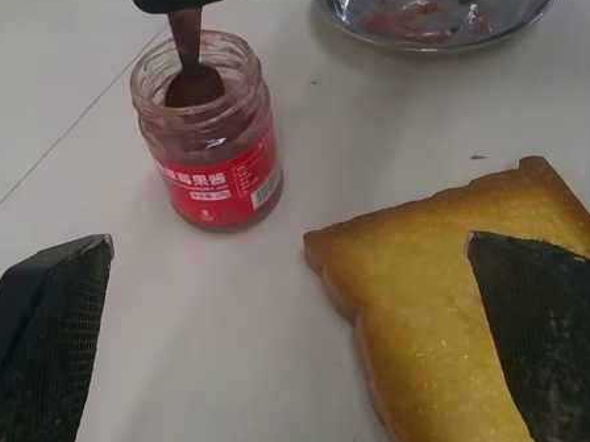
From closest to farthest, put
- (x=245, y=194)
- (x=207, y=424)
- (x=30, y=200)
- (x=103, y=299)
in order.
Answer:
(x=103, y=299) → (x=207, y=424) → (x=245, y=194) → (x=30, y=200)

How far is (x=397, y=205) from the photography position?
23.5cm

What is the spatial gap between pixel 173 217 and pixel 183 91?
79mm

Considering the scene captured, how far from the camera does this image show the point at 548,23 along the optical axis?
0.321 meters

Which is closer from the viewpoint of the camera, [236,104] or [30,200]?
[236,104]

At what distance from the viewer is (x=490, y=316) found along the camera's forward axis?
10.0 cm

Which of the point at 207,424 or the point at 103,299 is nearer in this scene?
the point at 103,299

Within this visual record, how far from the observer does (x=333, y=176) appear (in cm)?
26.8

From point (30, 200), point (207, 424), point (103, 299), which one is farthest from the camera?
point (30, 200)

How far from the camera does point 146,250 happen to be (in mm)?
252

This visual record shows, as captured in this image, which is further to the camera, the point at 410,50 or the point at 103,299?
the point at 410,50

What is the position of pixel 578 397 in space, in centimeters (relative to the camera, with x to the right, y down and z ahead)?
(3.8, 2.4, 7.4)

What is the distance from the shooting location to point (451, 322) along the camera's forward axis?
19.4cm

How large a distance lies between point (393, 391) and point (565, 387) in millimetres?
111

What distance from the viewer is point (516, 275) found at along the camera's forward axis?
89mm

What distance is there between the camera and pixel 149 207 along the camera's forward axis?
26.7cm

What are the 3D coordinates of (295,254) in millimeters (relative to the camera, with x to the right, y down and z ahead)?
(0, 16, 244)

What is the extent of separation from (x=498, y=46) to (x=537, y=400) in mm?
274

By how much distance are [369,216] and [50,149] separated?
0.194m

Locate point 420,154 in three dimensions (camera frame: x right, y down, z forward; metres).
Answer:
(0.063, -0.034, 0.271)

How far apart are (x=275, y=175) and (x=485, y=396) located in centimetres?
12.7

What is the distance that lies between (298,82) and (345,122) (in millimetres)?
45

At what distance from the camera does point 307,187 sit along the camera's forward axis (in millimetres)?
266
